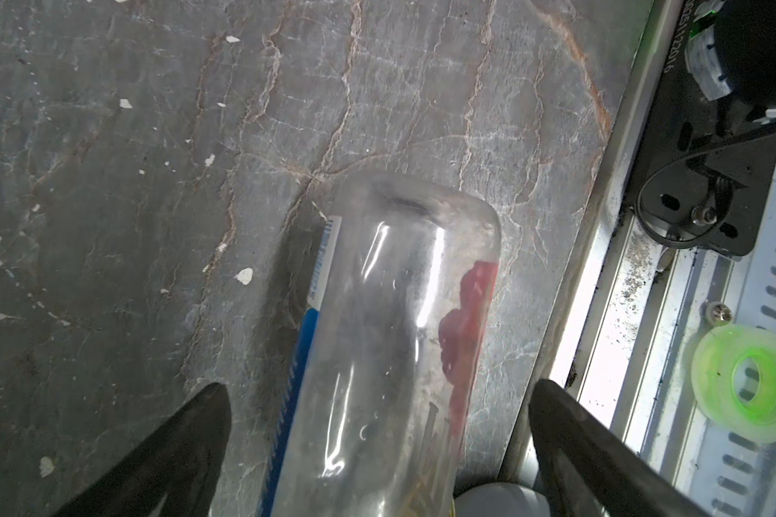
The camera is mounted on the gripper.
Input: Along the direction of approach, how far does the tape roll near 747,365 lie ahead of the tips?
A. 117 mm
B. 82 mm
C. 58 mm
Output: C.
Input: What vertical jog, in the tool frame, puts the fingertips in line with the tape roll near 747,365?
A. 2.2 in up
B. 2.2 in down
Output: B.
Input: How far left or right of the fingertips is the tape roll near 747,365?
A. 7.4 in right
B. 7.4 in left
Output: A.
